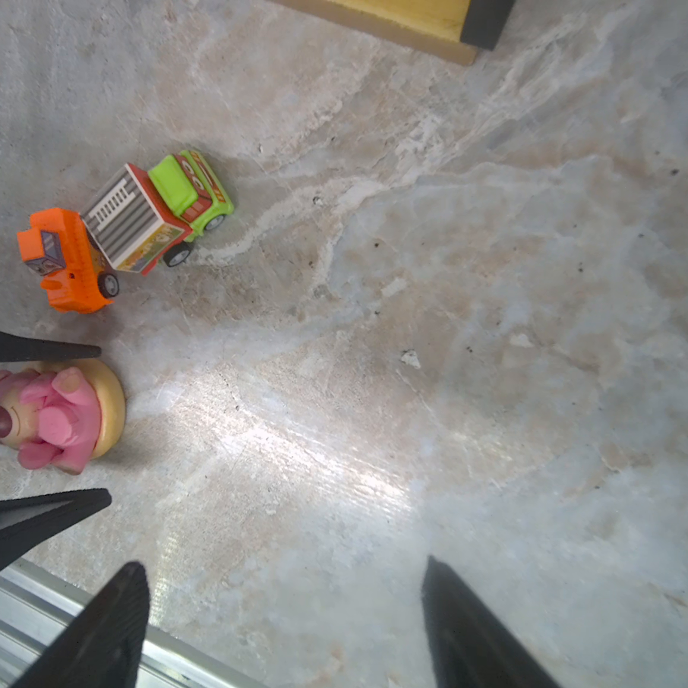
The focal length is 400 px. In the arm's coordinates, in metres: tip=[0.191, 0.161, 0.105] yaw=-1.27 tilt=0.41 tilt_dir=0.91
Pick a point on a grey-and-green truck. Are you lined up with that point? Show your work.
Grey-and-green truck: at (152, 212)
Going straight down, the gripper lands at: (331, 444)
Error right in the image ≈ -0.064 m
Error up in the image ≈ 0.093 m
Image right, in the arm's axes = (cos(yaw), sin(yaw)) = (cos(-1.27), sin(-1.27)) = (0.296, -0.955)
Image up, in the arm's axes = (-sin(yaw), cos(yaw)) = (0.955, 0.296)
Move = error right · image right + error up · image up = -0.064 · (0.296, -0.955) + 0.093 · (0.955, 0.296) = (0.070, 0.089) m
New position = tip + move = (0.191, 0.161) + (0.070, 0.089) = (0.261, 0.250) m
Distance to move = √(0.070² + 0.089²) = 0.113 m
Lined up (within 0.02 m)? 0.113 ≥ 0.02, so no
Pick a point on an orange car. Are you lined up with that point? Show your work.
Orange car: at (66, 259)
Going straight down, the gripper lands at: (331, 444)
Error right in the image ≈ -0.117 m
Error up in the image ≈ 0.079 m
Image right, in the arm's axes = (cos(yaw), sin(yaw)) = (cos(-1.27), sin(-1.27)) = (0.296, -0.955)
Image up, in the arm's axes = (-sin(yaw), cos(yaw)) = (0.955, 0.296)
Move = error right · image right + error up · image up = -0.117 · (0.296, -0.955) + 0.079 · (0.955, 0.296) = (0.041, 0.135) m
New position = tip + move = (0.191, 0.161) + (0.041, 0.135) = (0.232, 0.296) m
Distance to move = √(0.041² + 0.135²) = 0.141 m
Lined up (within 0.02 m)? 0.141 ≥ 0.02, so no
